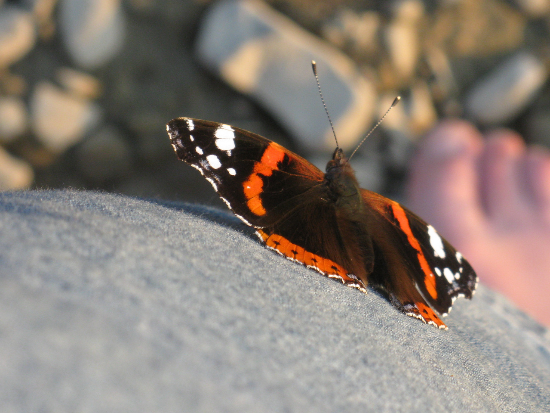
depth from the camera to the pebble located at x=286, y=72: 28.7 cm
